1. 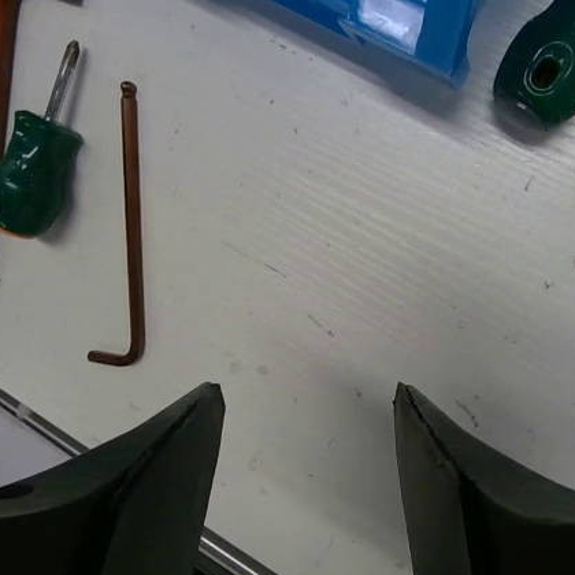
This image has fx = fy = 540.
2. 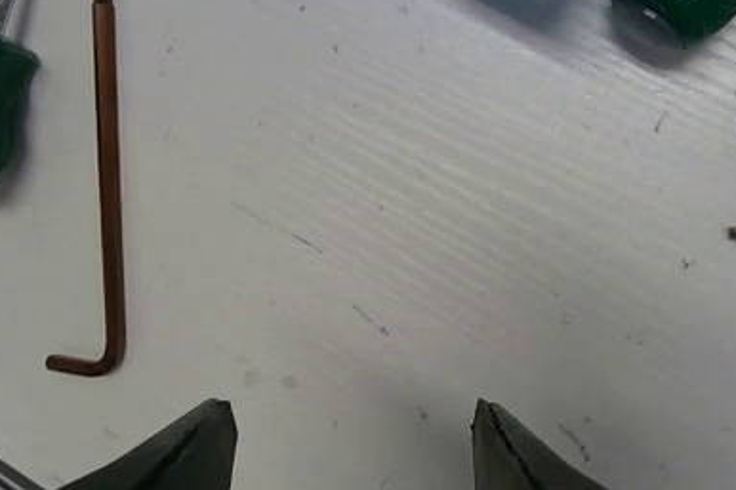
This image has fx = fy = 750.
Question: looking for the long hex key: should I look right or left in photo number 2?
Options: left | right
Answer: left

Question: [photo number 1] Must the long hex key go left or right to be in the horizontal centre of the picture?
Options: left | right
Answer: right

